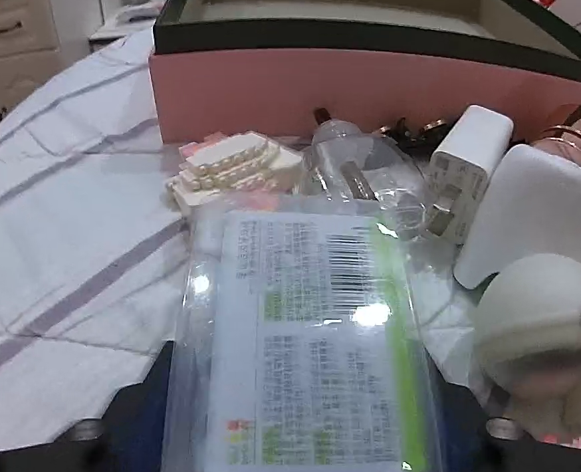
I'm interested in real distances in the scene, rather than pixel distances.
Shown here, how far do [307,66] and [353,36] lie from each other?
0.024 meters

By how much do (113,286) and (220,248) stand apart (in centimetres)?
5.0

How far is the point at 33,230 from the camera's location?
14.3 centimetres

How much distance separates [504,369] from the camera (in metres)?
0.098

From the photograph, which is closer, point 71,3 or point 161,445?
point 161,445

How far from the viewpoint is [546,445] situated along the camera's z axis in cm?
6.7

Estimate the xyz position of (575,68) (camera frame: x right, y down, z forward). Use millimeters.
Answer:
(156, -93, 171)

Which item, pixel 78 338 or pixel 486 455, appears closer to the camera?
pixel 486 455

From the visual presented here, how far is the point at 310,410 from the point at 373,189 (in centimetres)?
9.4

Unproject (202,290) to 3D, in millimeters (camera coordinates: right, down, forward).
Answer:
(-22, 13, 98)

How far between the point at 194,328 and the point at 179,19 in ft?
0.601

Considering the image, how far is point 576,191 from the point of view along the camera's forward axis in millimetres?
114

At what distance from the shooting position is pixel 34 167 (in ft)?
0.551

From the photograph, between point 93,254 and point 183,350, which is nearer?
point 183,350

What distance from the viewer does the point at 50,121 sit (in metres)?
0.194

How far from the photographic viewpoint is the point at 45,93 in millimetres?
220

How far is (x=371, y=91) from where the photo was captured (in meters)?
0.178
